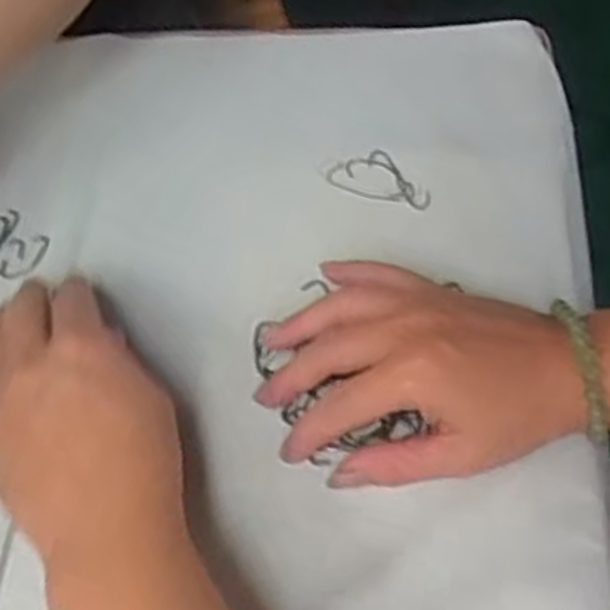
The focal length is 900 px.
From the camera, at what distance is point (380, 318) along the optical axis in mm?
399

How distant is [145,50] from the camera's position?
54.7 centimetres

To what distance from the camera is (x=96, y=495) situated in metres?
0.351

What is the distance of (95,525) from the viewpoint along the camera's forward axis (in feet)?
1.138

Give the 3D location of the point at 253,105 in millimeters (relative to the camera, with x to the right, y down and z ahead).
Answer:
(-29, -114, 512)

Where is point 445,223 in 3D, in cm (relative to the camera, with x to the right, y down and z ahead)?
(7.5, -4.3, 47.5)

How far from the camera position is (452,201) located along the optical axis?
477 mm

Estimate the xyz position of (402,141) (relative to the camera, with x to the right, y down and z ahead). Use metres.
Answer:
(0.054, -0.091, 0.495)

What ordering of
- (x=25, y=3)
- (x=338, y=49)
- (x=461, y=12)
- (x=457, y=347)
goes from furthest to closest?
(x=461, y=12)
(x=338, y=49)
(x=25, y=3)
(x=457, y=347)

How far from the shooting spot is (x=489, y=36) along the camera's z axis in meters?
0.519

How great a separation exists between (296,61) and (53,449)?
0.273 m

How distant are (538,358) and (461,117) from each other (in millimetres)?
184

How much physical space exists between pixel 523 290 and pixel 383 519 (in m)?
0.141

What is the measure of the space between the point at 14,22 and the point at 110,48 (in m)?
0.101

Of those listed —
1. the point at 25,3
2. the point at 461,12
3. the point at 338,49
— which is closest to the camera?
the point at 25,3

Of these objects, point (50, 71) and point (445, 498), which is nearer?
point (445, 498)

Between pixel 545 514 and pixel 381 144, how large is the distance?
212 millimetres

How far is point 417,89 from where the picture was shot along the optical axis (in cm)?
50.9

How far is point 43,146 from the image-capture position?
536mm

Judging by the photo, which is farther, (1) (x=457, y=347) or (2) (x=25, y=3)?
(2) (x=25, y=3)

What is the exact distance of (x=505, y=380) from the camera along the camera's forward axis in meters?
0.369

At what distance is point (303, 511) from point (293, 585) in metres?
0.030

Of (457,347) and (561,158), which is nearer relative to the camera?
(457,347)
